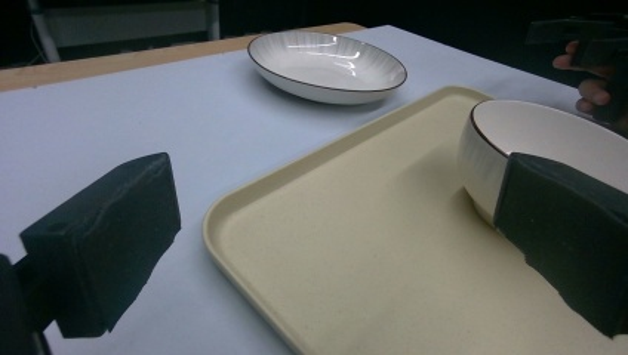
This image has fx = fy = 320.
- the point at 73,166 distance from viewpoint (m): 0.217
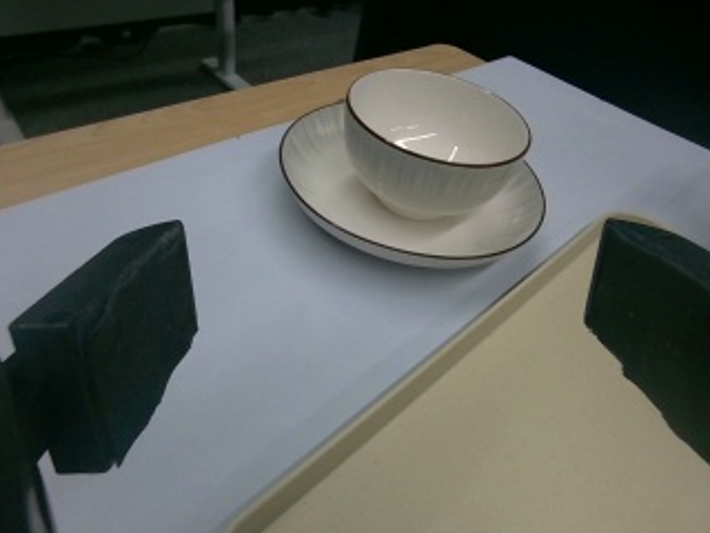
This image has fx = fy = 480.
- the point at 509,449 distance from viewpoint (m): 0.222
